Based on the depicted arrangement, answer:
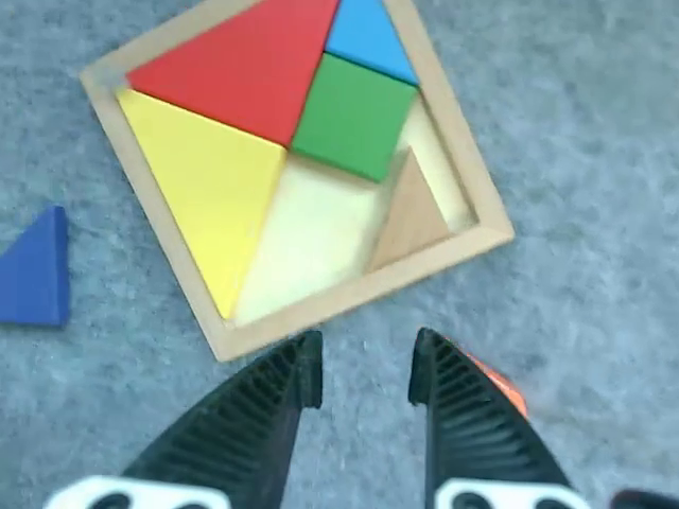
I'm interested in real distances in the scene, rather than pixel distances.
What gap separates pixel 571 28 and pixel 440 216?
0.08 meters

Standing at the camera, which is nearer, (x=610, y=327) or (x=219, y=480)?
(x=219, y=480)

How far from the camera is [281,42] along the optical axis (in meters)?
0.17

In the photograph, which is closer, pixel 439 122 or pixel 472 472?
pixel 472 472

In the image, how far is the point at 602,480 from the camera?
0.19 metres

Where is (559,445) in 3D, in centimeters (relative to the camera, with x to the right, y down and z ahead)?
(8.1, 7.4, 18.6)

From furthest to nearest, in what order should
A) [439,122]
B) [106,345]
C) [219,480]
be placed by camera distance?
[106,345], [439,122], [219,480]

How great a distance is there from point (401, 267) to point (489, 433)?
0.09m

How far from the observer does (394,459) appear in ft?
0.63

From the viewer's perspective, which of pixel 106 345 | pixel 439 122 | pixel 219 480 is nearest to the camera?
pixel 219 480

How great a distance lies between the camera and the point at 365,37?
0.17m

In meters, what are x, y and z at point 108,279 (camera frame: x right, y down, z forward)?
(-0.099, 0.010, 0.196)

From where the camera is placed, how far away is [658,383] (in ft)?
0.59

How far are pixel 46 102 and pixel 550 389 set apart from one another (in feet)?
0.75

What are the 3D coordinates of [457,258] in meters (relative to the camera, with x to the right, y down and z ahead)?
(0.039, 0.001, 0.176)

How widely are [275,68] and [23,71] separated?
10.6 cm

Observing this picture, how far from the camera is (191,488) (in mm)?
74

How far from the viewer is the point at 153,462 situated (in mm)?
78

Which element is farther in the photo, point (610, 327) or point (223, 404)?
point (610, 327)

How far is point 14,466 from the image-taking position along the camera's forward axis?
8.20 inches

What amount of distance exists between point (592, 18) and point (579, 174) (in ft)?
0.18

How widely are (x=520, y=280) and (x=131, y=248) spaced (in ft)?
0.50

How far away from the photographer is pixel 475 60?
0.17 meters
